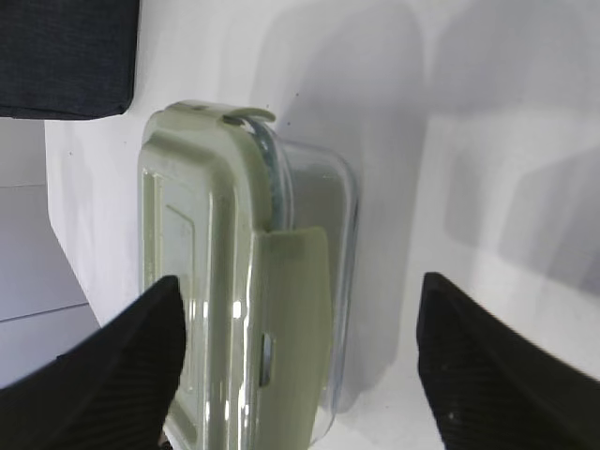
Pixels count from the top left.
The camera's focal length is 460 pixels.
(1) Relative to the TCP, is the box @ <238, 291> off to the right?
Solution: No
(2) What's the along-axis gap between the gripper tips and the box @ <238, 291>? Measure in centimetres. No need to be exact. Digits only.
Solution: 2
